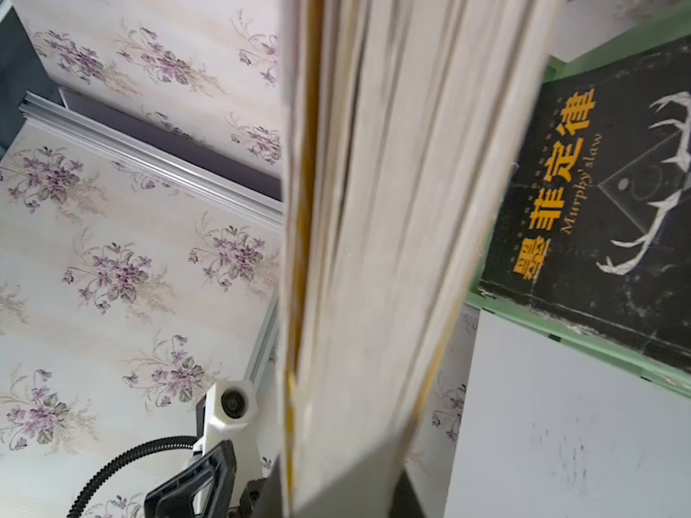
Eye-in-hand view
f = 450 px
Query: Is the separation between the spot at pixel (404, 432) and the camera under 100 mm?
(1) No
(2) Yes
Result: 2
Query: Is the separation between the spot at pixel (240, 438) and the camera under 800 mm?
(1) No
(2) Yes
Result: 2
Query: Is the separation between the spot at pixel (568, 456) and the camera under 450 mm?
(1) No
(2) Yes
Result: 1
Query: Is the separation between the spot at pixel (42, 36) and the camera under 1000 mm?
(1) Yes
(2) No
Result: 1
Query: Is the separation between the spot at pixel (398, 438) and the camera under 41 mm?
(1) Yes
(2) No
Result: 2
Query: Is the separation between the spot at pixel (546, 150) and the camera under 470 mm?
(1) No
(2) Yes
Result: 2
